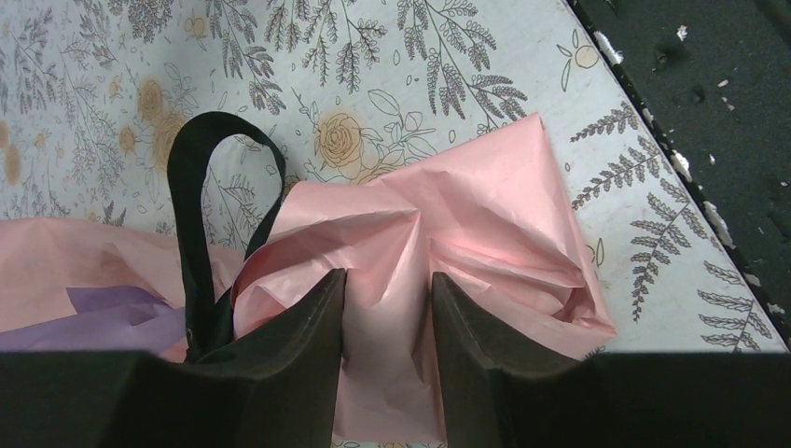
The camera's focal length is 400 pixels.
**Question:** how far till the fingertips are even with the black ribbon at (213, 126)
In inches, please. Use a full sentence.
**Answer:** Counting only the direction the gripper points, the black ribbon at (213, 126) is ahead of the jaw tips by 3.2 inches.

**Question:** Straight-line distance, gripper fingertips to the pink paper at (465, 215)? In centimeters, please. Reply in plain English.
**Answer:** Straight-line range from the fingertips to the pink paper at (465, 215): 3.7 centimeters.

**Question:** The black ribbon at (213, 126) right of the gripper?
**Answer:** no

